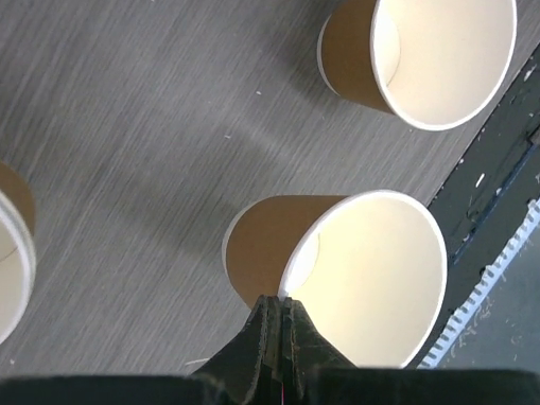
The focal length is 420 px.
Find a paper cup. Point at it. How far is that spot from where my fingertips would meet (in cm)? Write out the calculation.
Where the fingertips would meet: pixel (280, 305), depth ≈ 14.9 cm
Paper cup: pixel (427, 60), depth ≈ 25.7 cm
Ahead = object depth − fingertip depth = 25.7 − 14.9 = 10.8 cm
Right of the fingertips ≈ 8.9 cm
Down from the fingertips ≈ -13.8 cm
Straight-line distance = √(ahead² + right² + down²) = √(10.8² + 8.9² + (-13.8)²) = 19.7 cm
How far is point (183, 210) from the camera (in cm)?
27.8
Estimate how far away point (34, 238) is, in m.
0.250
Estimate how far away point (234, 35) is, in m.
0.253
